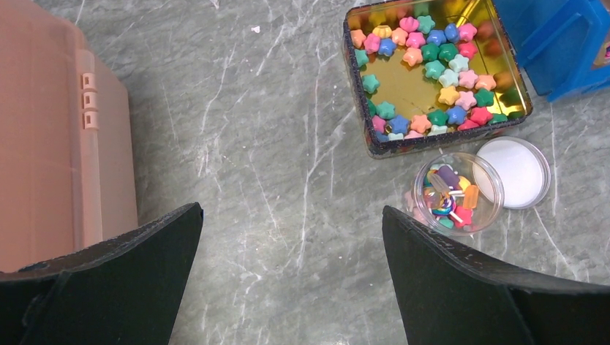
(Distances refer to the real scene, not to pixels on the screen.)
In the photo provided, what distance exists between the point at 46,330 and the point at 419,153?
373 mm

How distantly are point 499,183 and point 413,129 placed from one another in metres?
0.108

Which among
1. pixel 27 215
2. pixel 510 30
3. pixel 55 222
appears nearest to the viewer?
pixel 27 215

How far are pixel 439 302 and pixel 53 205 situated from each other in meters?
0.280

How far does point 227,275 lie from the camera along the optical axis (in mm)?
356

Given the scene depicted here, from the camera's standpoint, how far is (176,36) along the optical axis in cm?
43.0

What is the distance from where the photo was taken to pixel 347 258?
354mm

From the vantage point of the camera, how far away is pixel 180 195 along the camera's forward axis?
379 millimetres

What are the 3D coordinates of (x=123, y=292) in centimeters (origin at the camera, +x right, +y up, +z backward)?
(-5.0, -3.3, -8.5)

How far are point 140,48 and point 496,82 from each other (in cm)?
46.1

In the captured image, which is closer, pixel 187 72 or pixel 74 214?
pixel 74 214

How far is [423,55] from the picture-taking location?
0.393m

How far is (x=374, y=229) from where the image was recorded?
1.181ft

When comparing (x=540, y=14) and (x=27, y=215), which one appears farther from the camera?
(x=540, y=14)

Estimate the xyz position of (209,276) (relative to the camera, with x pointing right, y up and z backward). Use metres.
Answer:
(-0.108, -0.118, -0.356)

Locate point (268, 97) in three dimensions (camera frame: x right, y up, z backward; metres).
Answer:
(-0.046, 0.095, -0.403)

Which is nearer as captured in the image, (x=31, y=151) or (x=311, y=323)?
(x=31, y=151)

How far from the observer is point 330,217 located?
0.365 meters

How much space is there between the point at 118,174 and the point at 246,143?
14.2 cm

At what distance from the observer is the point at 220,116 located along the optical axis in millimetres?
400

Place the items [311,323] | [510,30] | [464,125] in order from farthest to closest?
[510,30]
[464,125]
[311,323]

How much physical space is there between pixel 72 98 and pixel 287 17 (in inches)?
10.92

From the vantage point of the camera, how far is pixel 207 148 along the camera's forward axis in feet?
1.283
